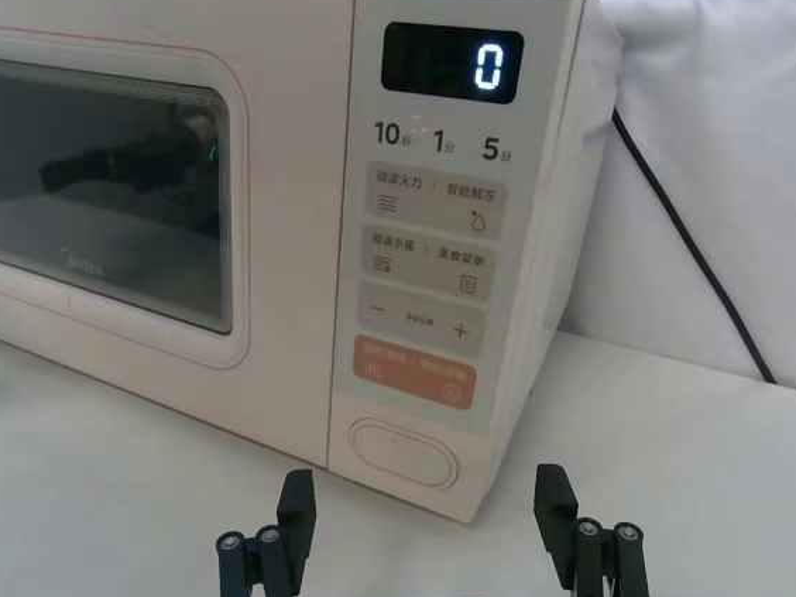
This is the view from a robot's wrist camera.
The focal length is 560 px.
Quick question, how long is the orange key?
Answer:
Approx. 2.3 in.
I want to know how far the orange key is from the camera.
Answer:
Approx. 9.8 in.
